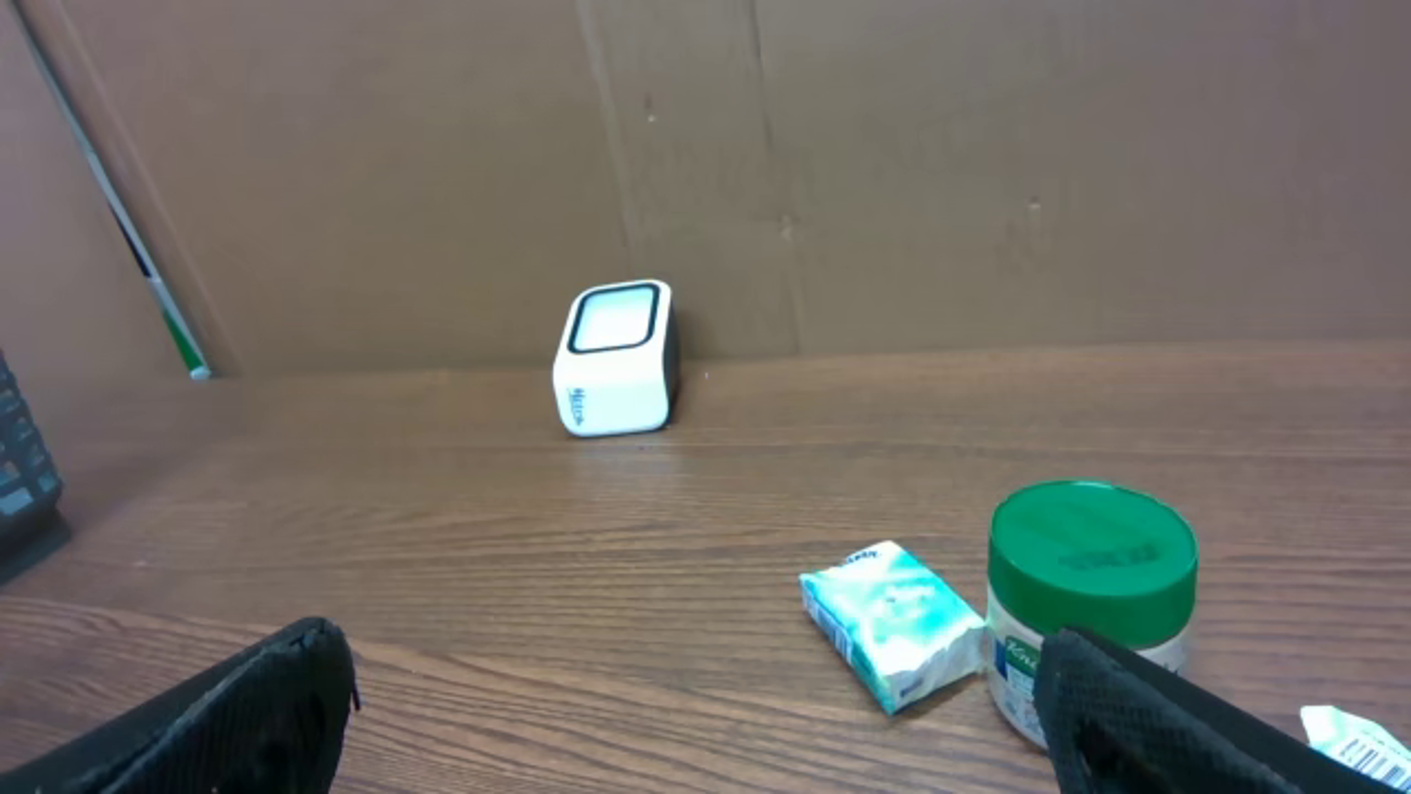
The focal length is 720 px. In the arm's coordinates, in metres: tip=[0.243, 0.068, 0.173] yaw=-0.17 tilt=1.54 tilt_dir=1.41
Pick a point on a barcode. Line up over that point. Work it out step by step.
Barcode: at (1363, 757)
Where the gripper would land: below the image
Gap right in the image: about 0.173 m
Gap up in the image: about 0.073 m
Image right, in the arm's axes = (cos(yaw), sin(yaw)) = (cos(-0.17), sin(-0.17)) = (0.986, -0.169)
Image up, in the arm's axes = (-sin(yaw), cos(yaw)) = (0.169, 0.986)
Move = gap right * image right + gap up * image up = 0.173 * (0.986, -0.169) + 0.073 * (0.169, 0.986) = (0.183, 0.043) m
New position = tip + move = (0.243, 0.068) + (0.183, 0.043) = (0.426, 0.111) m
Length of the move = sqrt(0.183^2 + 0.043^2) = 0.188 m
Lined up before the move (within 0.02 m)? 0.188 >= 0.02, so no
